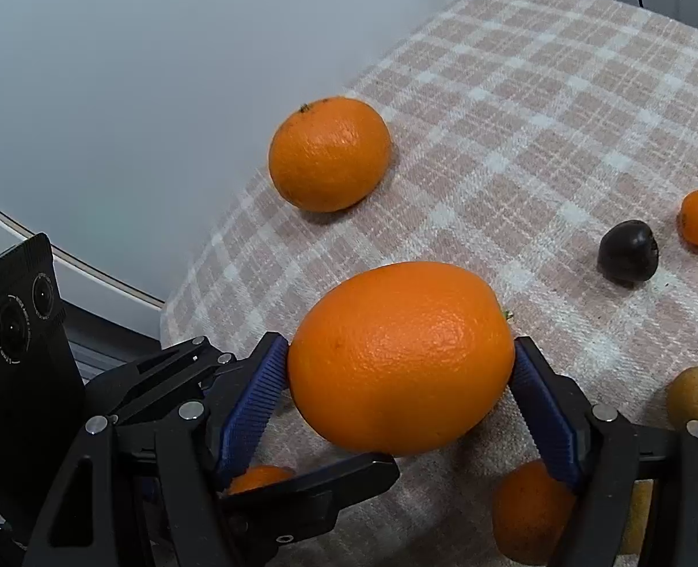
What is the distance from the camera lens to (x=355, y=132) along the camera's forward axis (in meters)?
0.171

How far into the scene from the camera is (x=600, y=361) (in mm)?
106

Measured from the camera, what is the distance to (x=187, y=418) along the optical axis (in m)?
0.075

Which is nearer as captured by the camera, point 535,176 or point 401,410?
point 401,410

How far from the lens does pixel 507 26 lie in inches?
7.65

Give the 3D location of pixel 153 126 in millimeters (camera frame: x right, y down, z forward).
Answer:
(-151, -112, 219)

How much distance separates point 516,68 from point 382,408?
0.695 feet

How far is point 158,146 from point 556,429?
290 millimetres

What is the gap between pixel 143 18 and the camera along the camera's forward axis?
0.161m

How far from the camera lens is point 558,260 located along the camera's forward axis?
0.422 ft

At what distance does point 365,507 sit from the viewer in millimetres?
133

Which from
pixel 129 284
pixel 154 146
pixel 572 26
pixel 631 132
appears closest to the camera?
pixel 631 132

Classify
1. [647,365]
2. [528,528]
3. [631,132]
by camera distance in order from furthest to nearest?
[631,132]
[647,365]
[528,528]

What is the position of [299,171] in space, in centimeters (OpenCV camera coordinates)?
(-2.7, -5.8, 17.7)

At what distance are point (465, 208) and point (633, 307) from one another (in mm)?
92

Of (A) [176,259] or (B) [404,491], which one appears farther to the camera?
(A) [176,259]

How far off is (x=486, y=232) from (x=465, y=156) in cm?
4.9

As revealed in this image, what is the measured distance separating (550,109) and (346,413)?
0.180 metres

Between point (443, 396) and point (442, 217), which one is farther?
point (442, 217)

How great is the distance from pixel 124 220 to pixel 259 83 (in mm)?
158

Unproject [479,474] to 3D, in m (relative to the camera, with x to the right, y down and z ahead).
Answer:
(0.047, 0.075, 0.116)

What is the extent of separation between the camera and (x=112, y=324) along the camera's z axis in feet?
1.013

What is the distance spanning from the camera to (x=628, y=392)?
96 millimetres
